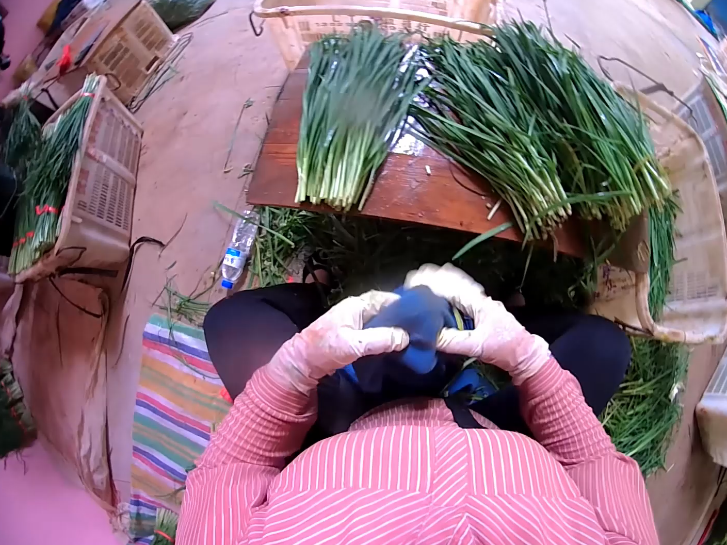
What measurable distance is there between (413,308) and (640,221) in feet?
1.718

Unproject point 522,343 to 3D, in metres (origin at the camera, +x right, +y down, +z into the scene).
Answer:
(0.169, 0.075, 0.300)

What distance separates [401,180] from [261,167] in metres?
0.257

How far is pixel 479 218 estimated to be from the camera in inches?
18.94

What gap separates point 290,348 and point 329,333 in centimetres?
4.6

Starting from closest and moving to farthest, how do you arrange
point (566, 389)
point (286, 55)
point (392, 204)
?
point (566, 389) → point (392, 204) → point (286, 55)

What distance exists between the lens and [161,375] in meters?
0.829

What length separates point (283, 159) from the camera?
53.5 centimetres

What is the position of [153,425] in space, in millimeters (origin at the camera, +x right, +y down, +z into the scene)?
(-738, 508, 821)

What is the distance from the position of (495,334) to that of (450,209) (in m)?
0.247

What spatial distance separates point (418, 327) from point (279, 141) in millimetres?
444

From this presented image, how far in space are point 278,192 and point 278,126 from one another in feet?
0.493

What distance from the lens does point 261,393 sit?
28.8 cm

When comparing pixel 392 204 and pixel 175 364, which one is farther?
pixel 175 364

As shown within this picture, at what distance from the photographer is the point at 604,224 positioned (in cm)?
43.5

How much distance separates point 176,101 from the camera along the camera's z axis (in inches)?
40.37

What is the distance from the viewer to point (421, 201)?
0.496 m

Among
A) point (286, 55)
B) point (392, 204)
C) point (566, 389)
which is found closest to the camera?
point (566, 389)

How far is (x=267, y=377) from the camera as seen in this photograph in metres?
0.295

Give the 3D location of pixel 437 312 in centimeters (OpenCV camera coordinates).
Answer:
(7.2, 3.9, 30.1)

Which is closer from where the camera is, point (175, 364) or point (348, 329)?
point (348, 329)

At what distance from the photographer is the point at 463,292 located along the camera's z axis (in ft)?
1.138

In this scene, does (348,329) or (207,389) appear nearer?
(348,329)
